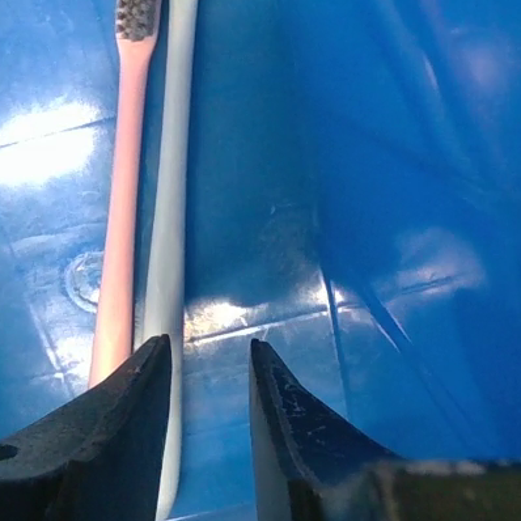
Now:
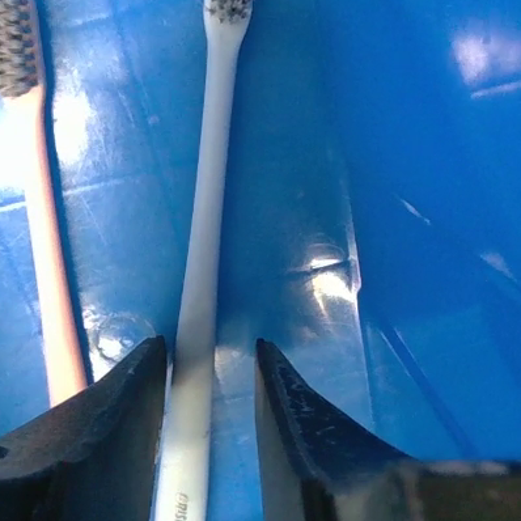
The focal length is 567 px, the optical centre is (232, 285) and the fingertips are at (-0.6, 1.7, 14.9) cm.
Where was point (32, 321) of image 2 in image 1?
[11, 262]
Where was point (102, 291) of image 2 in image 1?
[77, 232]
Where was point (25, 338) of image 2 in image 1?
[6, 278]
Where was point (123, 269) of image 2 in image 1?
[95, 210]
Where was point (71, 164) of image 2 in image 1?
[51, 110]
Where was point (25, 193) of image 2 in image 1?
[5, 137]
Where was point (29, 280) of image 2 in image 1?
[8, 222]
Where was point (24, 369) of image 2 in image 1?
[5, 308]
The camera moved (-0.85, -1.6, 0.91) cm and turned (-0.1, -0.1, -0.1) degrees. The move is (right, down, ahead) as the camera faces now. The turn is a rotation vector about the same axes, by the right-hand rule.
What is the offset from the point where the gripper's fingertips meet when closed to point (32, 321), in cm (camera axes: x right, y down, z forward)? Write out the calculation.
In image 1: (11, 262)
Lens distortion: small
Without the rotation = (11, 262) rotated by (0.1, 0.1, 0.1) degrees = (12, 261)
Disparity in y = 261 − 321 = -60 px
Pixels from centre = 261 − 285 = -24 px
Depth = (focal length × move down − pixels from centre × move ahead) ÷ disparity = (567 × (-1.6) − (-24) × 0.91) ÷ (-60) = (-907.2 − (-21.84)) ÷ (-60) = -885.36 ÷ (-60) = 14.8 cm
Right of the camera = (x − centre x) × depth ÷ focal length = (32 − 232) × 14.8 ÷ 567 = -5.2 cm
Down from the camera = (y − centre y) × depth ÷ focal length = (321 − 285) × 14.8 ÷ 567 = 0.9 cm
Offset = (right, down, depth) − fingertips = (-5.2, 0.9, 14.8) − (-0.6, 1.7, 14.9) = (-4.6, -0.8, -0.1) cm
If I closed now, would that point be between the fingertips? maybe
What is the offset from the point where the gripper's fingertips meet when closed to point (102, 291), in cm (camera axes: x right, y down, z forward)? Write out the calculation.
In image 1: (77, 232)
Lens distortion: small
Without the rotation = (77, 232) rotated by (0.1, 0.1, 0.1) degrees = (78, 231)
Disparity in y = 231 − 291 = -60 px
Pixels from centre = 231 − 285 = -54 px
Depth = (focal length × move down − pixels from centre × move ahead) ÷ disparity = (567 × (-1.6) − (-54) × 0.91) ÷ (-60) = (-907.2 − (-49.14)) ÷ (-60) = -858.06 ÷ (-60) = 14.3 cm
Right of the camera = (x − centre x) × depth ÷ focal length = (102 − 232) × 14.3 ÷ 567 = -3.3 cm
Down from the camera = (y − centre y) × depth ÷ focal length = (291 − 285) × 14.3 ÷ 567 = 0.2 cm
Offset = (right, down, depth) − fingertips = (-3.3, 0.2, 14.3) − (-0.6, 1.7, 14.9) = (-2.7, -1.5, -0.6) cm
If I closed now, would that point be between the fingertips? maybe
